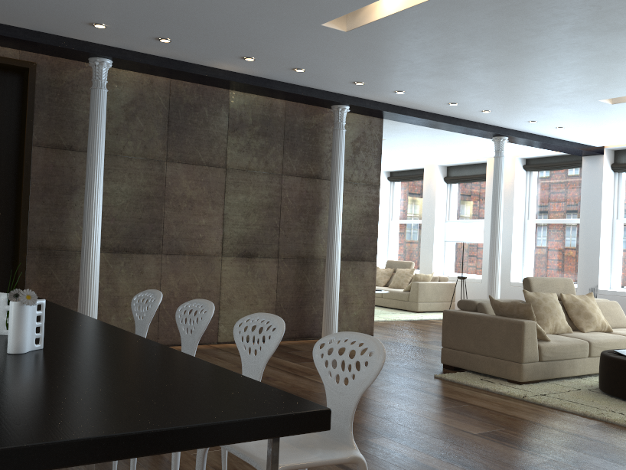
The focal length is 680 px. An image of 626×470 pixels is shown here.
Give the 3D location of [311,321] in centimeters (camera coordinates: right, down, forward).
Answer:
(-2, 108, 843)

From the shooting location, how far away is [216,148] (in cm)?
767

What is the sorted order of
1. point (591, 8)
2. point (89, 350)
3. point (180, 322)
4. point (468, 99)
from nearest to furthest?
point (89, 350), point (180, 322), point (591, 8), point (468, 99)

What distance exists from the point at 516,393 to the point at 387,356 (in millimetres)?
1992

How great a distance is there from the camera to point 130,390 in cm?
194

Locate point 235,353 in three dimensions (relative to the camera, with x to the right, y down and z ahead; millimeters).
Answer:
(-819, 1246, 7147)

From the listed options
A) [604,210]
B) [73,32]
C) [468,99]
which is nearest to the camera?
[73,32]

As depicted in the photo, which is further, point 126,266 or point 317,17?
point 126,266

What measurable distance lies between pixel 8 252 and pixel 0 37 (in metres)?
2.04

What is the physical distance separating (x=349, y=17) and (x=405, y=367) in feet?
11.0

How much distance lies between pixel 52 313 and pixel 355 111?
563cm

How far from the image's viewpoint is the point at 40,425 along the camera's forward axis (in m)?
1.54

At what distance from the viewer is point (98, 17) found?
569cm

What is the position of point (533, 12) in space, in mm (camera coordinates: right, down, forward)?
(1655, -1672, 5109)

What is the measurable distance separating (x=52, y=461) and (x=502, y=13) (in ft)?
15.6

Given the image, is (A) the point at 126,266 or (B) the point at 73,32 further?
(A) the point at 126,266

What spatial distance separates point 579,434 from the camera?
4.50m

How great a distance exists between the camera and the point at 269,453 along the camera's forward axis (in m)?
1.83

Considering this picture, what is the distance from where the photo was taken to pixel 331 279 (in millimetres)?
8246

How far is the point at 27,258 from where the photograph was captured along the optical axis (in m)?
6.54

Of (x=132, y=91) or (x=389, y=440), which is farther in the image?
(x=132, y=91)

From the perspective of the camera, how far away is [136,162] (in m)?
7.14

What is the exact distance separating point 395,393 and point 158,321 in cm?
297
